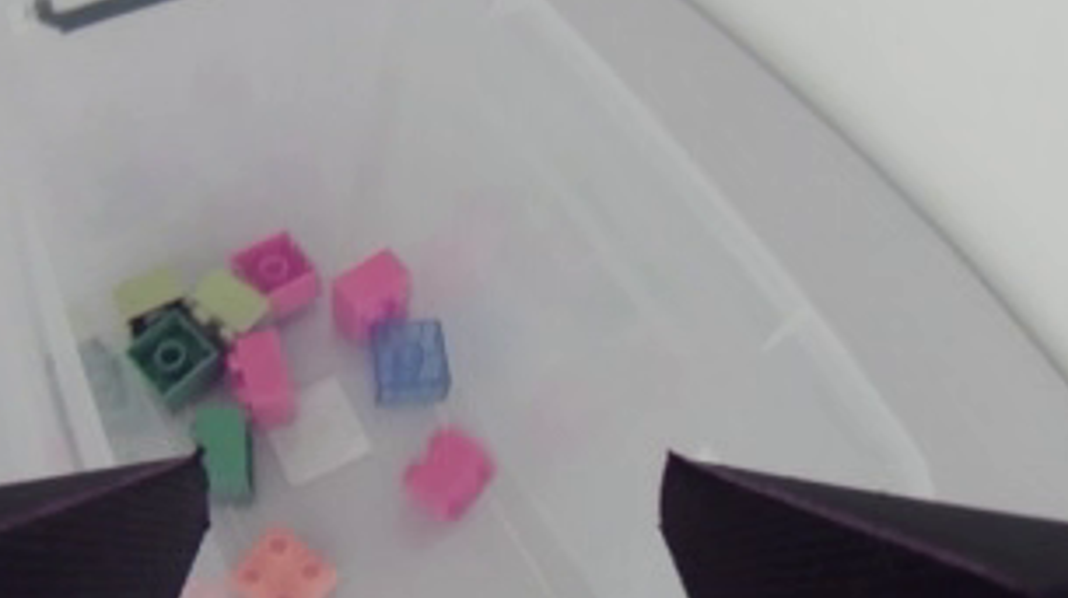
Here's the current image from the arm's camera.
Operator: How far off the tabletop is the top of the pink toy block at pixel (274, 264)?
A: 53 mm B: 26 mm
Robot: B
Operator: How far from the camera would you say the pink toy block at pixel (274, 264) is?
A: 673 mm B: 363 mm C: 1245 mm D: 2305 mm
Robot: B
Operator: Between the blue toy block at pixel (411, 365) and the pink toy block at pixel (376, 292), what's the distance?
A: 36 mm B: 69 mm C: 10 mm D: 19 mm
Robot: A
